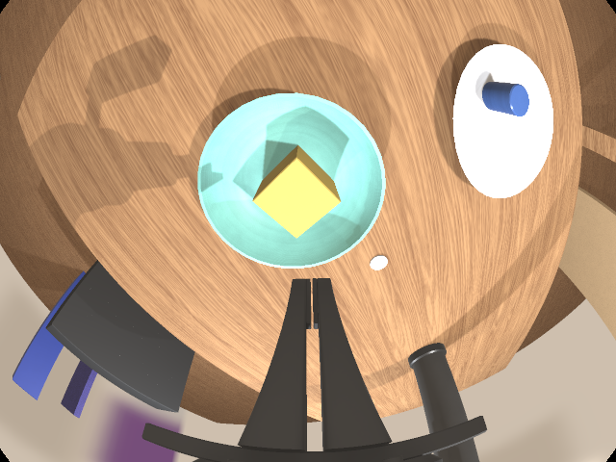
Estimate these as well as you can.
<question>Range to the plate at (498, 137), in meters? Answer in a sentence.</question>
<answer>In this image, the depth of the plate at (498, 137) is roughly 0.190 m.</answer>
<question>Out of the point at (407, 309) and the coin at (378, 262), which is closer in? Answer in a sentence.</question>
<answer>Between the point at (407, 309) and the coin at (378, 262), the one more in the foreground is the coin at (378, 262).</answer>
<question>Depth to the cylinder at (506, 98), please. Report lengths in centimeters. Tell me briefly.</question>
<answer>The depth of the cylinder at (506, 98) is 13.4 cm.</answer>
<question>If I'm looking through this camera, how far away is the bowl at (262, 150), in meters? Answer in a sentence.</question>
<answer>From the viewpoint of this photo, the bowl at (262, 150) is 0.205 m away.</answer>
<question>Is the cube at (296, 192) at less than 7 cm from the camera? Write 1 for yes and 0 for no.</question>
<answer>0</answer>
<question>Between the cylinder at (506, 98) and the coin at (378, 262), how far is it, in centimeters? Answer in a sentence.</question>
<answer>The distance separating the coin at (378, 262) and the cylinder at (506, 98) is roughly 23.5 cm.</answer>
